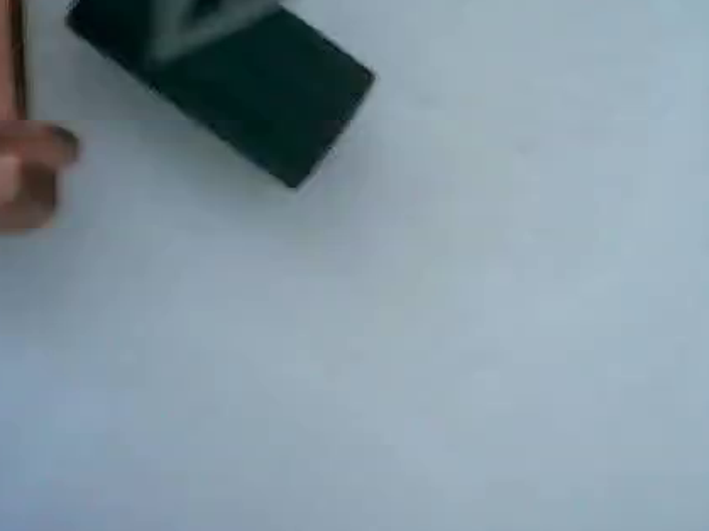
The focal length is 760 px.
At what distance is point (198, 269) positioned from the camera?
8.87 inches

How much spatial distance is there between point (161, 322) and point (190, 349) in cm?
1.2

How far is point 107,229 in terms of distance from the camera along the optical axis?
22.7cm

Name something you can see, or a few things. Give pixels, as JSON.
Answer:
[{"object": "black sleeve", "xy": [251, 87]}]

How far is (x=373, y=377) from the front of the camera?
223 mm

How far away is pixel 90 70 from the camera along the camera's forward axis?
22.8 cm

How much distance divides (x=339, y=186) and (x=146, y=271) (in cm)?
6.2

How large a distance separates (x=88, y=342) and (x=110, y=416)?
0.023m

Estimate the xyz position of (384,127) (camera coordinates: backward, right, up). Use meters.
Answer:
(-0.220, 0.009, 0.040)

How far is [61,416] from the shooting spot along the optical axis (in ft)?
0.759

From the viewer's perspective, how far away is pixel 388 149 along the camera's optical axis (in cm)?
22.0

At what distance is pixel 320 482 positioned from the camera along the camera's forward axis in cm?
22.6

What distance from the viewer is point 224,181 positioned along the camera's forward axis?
22.3 centimetres

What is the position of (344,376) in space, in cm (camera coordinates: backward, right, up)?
(-22.4, -0.3, -3.3)

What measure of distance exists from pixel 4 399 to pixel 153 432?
4.5 centimetres
